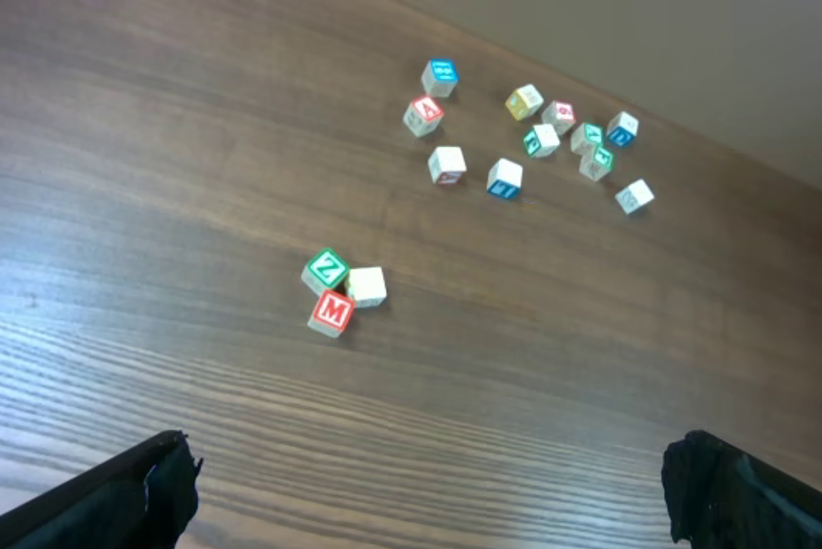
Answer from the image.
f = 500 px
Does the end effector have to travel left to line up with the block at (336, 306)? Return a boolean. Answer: True
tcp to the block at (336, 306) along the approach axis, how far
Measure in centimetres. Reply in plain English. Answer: Only counting the approach direction, the block at (336, 306) is forward of the fingertip plane by 31.5 centimetres.
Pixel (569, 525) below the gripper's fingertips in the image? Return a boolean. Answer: True.
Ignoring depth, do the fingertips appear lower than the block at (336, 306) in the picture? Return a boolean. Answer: True.
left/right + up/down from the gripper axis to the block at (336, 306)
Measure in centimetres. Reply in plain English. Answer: To line the gripper up with the block at (336, 306) in its own frame, it should move 9.0 centimetres left and 14.4 centimetres down.
